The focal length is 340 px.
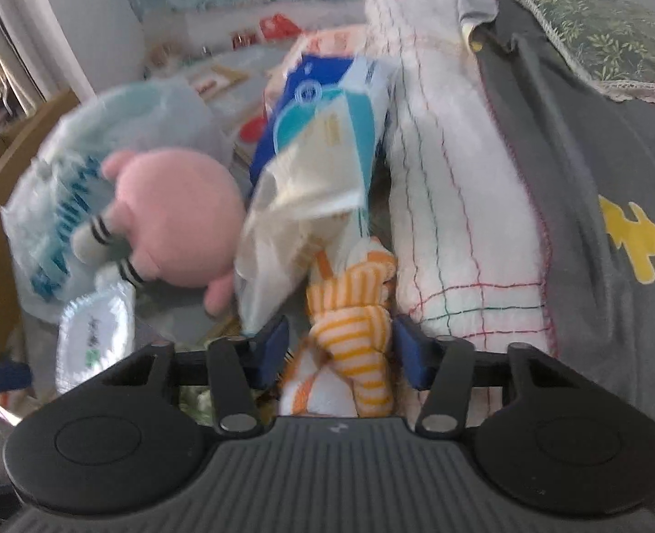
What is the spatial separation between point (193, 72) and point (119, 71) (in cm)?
132.0

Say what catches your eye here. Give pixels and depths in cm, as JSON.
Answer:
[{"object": "orange-and-white striped cloth", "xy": [357, 316], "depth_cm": 12.6}, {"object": "folded white towel", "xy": [453, 202], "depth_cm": 19.0}, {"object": "grey garment", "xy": [609, 156], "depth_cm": 21.2}]

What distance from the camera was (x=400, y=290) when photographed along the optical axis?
17.3 cm

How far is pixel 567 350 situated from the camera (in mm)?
147

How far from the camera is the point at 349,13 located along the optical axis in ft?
4.582

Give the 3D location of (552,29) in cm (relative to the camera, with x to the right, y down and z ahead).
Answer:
(27.8, -28.8, 27.6)

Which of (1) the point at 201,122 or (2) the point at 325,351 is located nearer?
(2) the point at 325,351

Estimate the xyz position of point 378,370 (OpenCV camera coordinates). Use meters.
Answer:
(0.018, 0.038, 0.120)

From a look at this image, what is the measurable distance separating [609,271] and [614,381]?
0.070 meters

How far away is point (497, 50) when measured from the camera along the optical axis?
0.896 ft

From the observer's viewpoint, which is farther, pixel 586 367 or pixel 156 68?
pixel 156 68

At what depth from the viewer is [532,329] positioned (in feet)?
0.497

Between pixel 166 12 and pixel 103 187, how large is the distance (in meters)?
1.873

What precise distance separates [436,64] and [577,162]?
0.155m

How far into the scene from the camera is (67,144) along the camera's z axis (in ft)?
0.785

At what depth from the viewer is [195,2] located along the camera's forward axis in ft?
4.307

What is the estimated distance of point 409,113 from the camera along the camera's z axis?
23.3cm

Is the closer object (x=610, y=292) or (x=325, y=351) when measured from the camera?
(x=325, y=351)
